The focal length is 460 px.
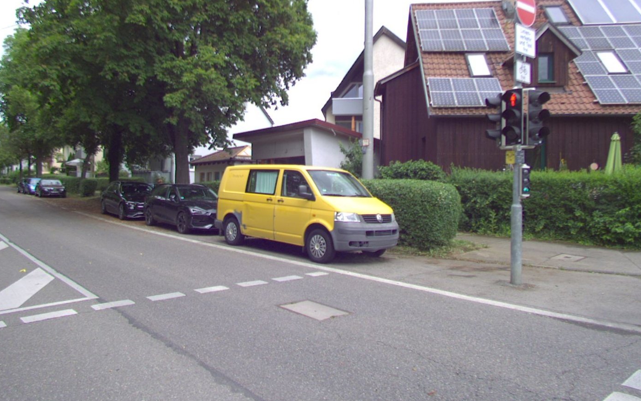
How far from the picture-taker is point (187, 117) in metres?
17.2

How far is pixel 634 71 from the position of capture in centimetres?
1650

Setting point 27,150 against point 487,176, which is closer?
point 487,176

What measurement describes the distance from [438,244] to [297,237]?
3.38 metres

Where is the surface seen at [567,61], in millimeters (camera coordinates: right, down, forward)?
(8381, -4616, 16200)

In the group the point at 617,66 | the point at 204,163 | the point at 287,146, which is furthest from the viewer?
the point at 204,163

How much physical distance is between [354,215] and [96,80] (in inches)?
579

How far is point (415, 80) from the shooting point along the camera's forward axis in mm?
19772

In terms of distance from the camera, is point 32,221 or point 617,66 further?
point 617,66

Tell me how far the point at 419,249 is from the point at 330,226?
9.71 ft

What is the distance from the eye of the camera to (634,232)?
11.8 meters

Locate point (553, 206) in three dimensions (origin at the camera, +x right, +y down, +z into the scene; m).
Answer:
(6.26, 0.14, 13.00)

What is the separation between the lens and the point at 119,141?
2837 cm

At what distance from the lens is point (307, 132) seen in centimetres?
2073

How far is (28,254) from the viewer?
8.92 m

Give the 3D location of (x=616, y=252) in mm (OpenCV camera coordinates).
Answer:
(6715, 1125, 11133)

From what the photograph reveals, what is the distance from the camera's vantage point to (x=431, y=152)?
1707cm

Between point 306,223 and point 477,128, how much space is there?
29.7ft

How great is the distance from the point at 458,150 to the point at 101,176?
4355 centimetres

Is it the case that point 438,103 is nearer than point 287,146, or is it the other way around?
point 438,103

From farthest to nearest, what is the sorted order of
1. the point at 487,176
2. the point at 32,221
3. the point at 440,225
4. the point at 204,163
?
1. the point at 204,163
2. the point at 32,221
3. the point at 487,176
4. the point at 440,225

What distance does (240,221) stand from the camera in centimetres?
1079

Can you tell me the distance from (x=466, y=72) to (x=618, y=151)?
540cm
